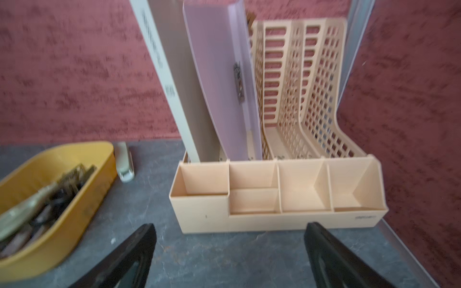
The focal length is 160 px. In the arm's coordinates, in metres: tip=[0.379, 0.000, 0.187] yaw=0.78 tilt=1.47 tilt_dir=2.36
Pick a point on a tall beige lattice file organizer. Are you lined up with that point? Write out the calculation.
Tall beige lattice file organizer: at (274, 199)
Where the gripper would land if it went straight down: below the image
Gap right in the image ≈ 0.069 m
Gap up in the image ≈ 0.130 m
Image right, in the arm's axes = (cos(yaw), sin(yaw)) = (cos(0.78), sin(0.78)) = (0.711, 0.703)
Image up, in the arm's axes = (-sin(yaw), cos(yaw)) = (-0.703, 0.711)
Move = gap right * image right + gap up * image up = 0.069 * (0.711, 0.703) + 0.130 * (-0.703, 0.711) = (-0.042, 0.141) m
Target = tip + move = (0.379, 0.000) + (-0.042, 0.141) = (0.337, 0.141) m
Distance to move = sqrt((-0.042)^2 + 0.141^2) = 0.147 m
Lined up (within 0.02 m)? 0.147 >= 0.02, so no
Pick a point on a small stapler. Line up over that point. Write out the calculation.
Small stapler: at (125, 162)
Where the gripper would land if it went straight down: below the image
Gap right in the image ≈ -0.247 m
Gap up in the image ≈ 0.236 m
Image right, in the arm's axes = (cos(yaw), sin(yaw)) = (cos(0.78), sin(0.78)) = (0.711, 0.703)
Image up, in the arm's axes = (-sin(yaw), cos(yaw)) = (-0.703, 0.711)
Move = gap right * image right + gap up * image up = -0.247 * (0.711, 0.703) + 0.236 * (-0.703, 0.711) = (-0.342, -0.006) m
Target = tip + move = (0.379, 0.000) + (-0.342, -0.006) = (0.037, -0.006) m
Distance to move = sqrt((-0.342)^2 + (-0.006)^2) = 0.342 m
Already lined up (within 0.02 m)? 0.342 >= 0.02, so no
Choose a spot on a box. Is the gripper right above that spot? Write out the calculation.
Box: at (75, 214)
Where the gripper would land if it went straight down: below the image
Gap right in the image ≈ -0.250 m
Gap up in the image ≈ 0.103 m
Image right, in the arm's axes = (cos(yaw), sin(yaw)) = (cos(0.78), sin(0.78)) = (0.711, 0.703)
Image up, in the arm's axes = (-sin(yaw), cos(yaw)) = (-0.703, 0.711)
Move = gap right * image right + gap up * image up = -0.250 * (0.711, 0.703) + 0.103 * (-0.703, 0.711) = (-0.250, -0.103) m
Target = tip + move = (0.379, 0.000) + (-0.250, -0.103) = (0.129, -0.103) m
Distance to move = sqrt((-0.250)^2 + (-0.103)^2) = 0.270 m
Lined up (within 0.02 m)? 0.270 >= 0.02, so no
